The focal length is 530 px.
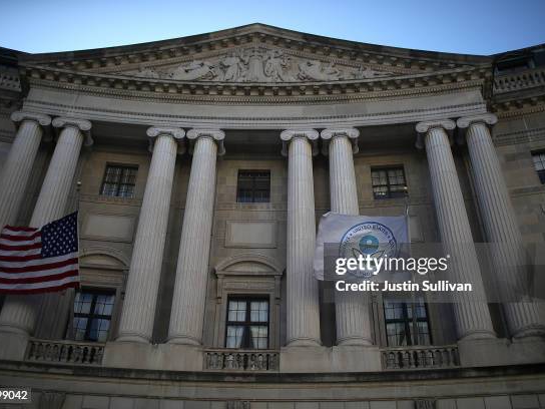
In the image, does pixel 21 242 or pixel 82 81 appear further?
pixel 82 81

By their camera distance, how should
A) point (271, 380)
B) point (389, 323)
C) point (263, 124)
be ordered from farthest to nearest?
point (263, 124) → point (389, 323) → point (271, 380)

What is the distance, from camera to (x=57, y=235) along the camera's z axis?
753 inches

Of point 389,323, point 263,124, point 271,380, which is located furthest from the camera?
point 263,124

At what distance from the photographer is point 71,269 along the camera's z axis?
18.6 metres

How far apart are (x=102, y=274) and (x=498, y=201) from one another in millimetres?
16090

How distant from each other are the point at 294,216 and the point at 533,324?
9.38 metres

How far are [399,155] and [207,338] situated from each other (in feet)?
40.8

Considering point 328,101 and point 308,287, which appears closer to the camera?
point 308,287

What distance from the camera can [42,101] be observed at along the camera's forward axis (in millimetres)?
24250

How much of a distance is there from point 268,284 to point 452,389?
8.19m

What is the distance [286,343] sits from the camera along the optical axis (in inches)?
772

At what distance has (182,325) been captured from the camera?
1887 cm

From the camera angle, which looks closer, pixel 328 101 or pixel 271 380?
pixel 271 380

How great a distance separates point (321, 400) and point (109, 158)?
50.3ft

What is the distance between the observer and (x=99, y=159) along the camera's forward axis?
25.6 m

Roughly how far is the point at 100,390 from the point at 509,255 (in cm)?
1488

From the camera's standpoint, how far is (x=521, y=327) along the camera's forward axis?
17.9 metres

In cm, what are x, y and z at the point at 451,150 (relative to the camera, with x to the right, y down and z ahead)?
(802, -240, 2403)

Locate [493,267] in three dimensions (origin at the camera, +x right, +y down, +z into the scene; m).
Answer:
(8.25, 2.34, 20.03)

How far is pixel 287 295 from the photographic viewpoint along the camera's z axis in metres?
20.5

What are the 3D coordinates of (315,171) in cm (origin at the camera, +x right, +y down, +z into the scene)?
(201, -154, 2522)

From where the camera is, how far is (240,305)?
71.5ft
